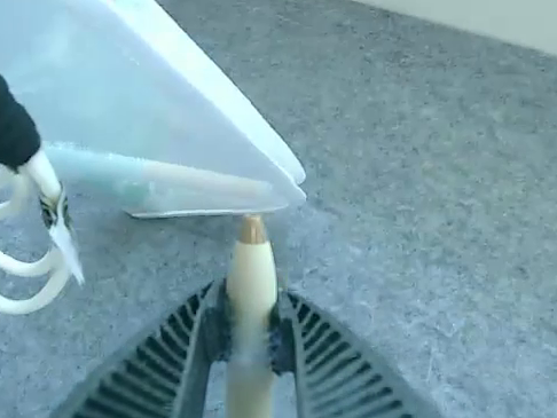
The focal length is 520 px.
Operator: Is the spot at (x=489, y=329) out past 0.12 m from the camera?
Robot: Yep
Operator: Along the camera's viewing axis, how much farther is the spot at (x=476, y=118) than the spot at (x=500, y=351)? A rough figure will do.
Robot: 0.11 m
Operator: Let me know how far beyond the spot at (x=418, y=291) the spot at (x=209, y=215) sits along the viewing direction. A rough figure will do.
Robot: 0.05 m
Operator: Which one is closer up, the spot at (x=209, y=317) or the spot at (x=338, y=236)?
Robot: The spot at (x=209, y=317)
